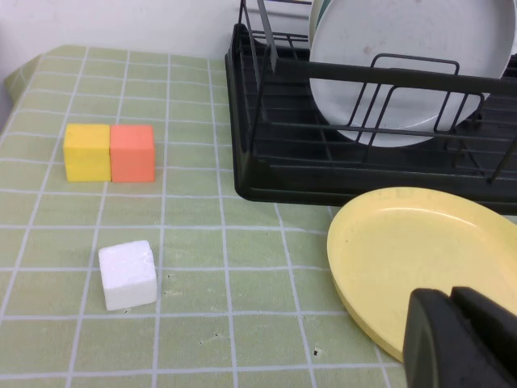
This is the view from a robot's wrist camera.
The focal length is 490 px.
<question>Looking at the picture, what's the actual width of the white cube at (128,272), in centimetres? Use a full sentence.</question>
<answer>The width of the white cube at (128,272) is 3.5 cm.</answer>
